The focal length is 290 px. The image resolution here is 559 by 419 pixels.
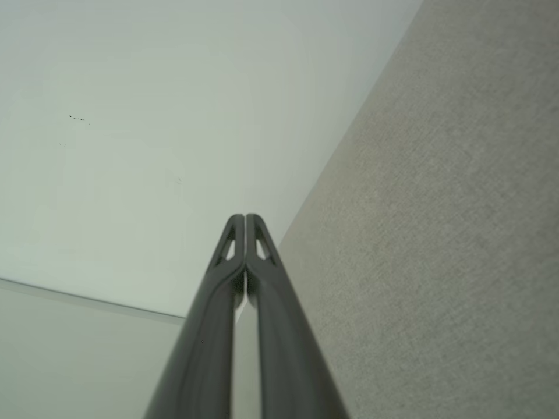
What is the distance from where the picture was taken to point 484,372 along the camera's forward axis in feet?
0.537

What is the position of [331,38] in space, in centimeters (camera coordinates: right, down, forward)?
(9.3, -31.3, 52.7)

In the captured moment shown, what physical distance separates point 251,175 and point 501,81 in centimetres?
54.0

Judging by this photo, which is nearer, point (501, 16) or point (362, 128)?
point (501, 16)

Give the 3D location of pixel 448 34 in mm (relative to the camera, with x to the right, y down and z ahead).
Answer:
(147, -153, 259)

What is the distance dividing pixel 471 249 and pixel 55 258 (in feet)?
3.404

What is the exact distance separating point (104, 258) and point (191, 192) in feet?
1.323

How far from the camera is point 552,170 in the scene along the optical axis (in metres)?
0.157

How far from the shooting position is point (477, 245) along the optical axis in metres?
0.184

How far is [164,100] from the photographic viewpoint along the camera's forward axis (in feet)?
1.888

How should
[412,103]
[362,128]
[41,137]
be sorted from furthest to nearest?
[41,137]
[362,128]
[412,103]

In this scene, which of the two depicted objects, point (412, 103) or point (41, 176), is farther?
point (41, 176)

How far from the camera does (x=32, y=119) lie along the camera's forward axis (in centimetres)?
56.4

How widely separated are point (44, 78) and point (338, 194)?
2.025ft

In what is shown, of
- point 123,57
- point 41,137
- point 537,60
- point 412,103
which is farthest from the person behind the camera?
point 41,137

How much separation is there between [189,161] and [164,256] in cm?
35.1

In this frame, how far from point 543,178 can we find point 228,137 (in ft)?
1.821

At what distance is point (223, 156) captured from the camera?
0.660 meters

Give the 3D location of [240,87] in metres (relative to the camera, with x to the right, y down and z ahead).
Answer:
(-0.079, -0.249, 0.570)

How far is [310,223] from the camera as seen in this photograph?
0.428m

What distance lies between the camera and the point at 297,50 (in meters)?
0.537

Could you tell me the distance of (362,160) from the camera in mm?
335

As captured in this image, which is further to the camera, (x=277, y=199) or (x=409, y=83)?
(x=277, y=199)
